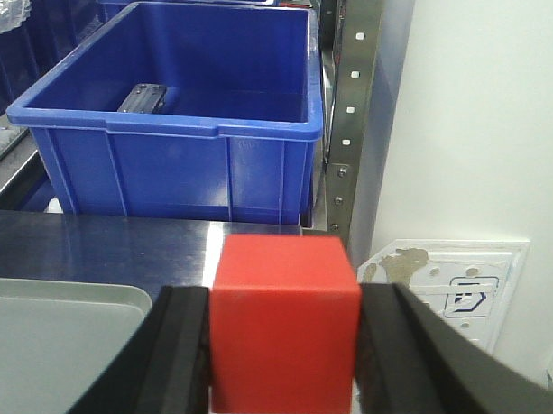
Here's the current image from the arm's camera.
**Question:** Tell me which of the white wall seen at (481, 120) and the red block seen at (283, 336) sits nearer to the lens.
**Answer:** The red block.

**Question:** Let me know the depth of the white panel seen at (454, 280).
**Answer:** Around 86.5 cm.

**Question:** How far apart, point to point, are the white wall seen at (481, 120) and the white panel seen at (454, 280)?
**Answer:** Around 33.2 cm.

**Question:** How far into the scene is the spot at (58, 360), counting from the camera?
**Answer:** Around 36.5 cm.

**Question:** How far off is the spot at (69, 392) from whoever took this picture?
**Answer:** Around 34.1 cm.

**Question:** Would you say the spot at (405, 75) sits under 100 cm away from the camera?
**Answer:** Yes.

